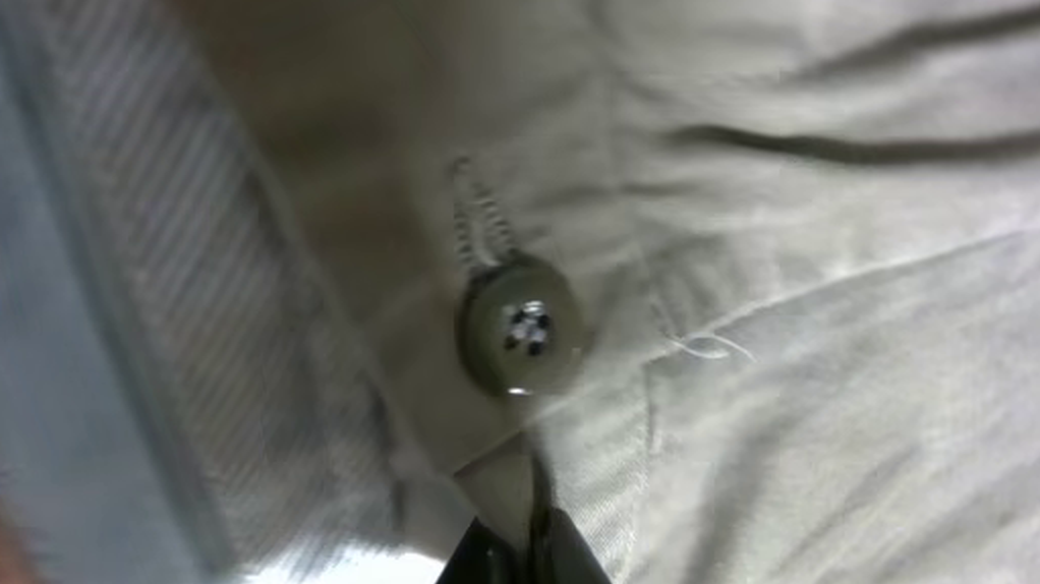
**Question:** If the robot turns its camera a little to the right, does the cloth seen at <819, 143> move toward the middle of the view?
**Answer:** yes

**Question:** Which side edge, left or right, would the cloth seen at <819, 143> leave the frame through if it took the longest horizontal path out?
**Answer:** left

